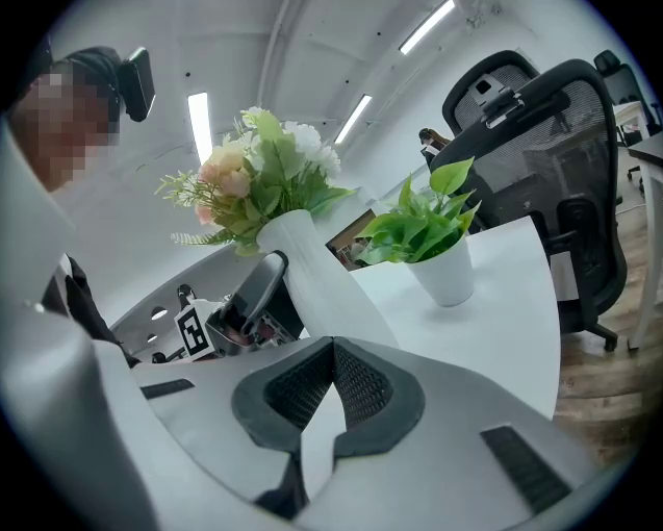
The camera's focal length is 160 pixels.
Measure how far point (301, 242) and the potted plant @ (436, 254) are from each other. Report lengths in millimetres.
Just about 178 millimetres.
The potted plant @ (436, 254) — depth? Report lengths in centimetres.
Around 19.1 centimetres.
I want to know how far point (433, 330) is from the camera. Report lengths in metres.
Depth: 0.199 metres.
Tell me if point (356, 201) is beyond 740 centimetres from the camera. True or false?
False.
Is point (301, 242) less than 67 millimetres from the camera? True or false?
False.
